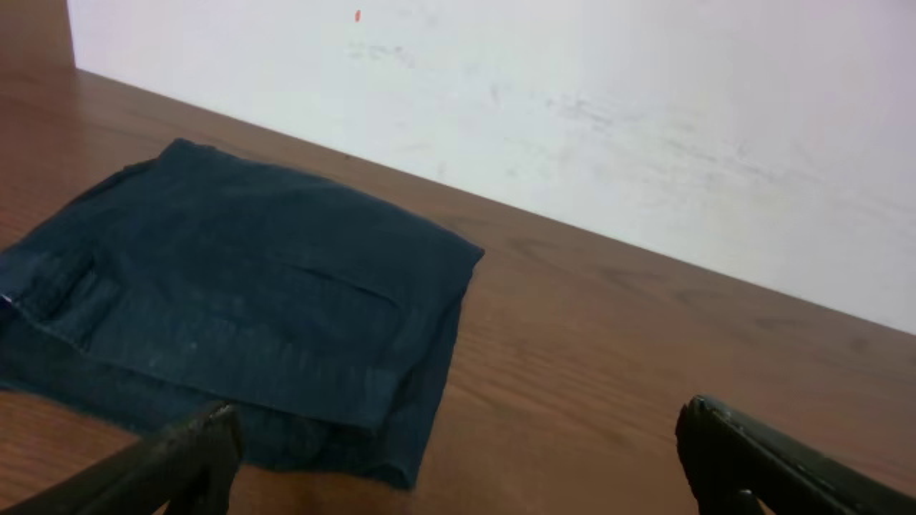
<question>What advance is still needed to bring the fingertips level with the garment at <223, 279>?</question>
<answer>17.6 centimetres from the fingertips.</answer>
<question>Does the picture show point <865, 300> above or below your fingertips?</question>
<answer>In the picture, point <865, 300> is above the fingertips.</answer>
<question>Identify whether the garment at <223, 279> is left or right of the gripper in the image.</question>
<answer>For the garment at <223, 279>, it's left.</answer>
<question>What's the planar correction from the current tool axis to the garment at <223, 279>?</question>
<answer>Move 14.4 centimetres left and 6.3 centimetres down.</answer>
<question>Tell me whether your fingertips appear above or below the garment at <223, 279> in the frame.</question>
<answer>The fingertips appear below the garment at <223, 279> in the frame.</answer>
